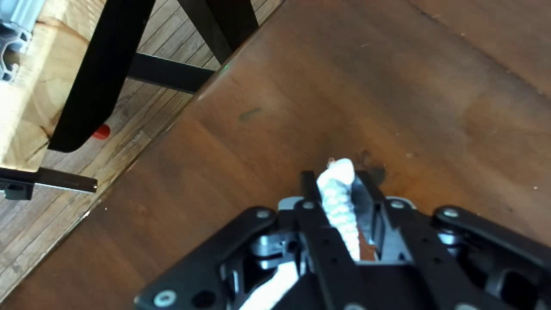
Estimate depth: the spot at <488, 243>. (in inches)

I'd estimate 4.2 inches.

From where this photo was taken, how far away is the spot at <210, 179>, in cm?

19.6 centimetres from the camera.

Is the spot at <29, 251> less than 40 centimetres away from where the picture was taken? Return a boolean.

False

